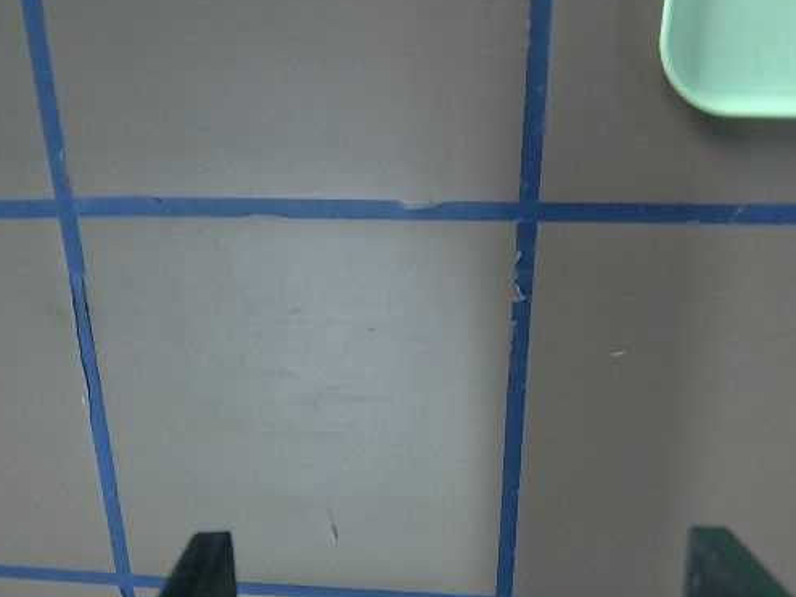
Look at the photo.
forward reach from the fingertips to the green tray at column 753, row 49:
209mm
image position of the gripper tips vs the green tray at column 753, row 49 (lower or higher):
lower
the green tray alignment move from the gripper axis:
139mm right and 139mm up
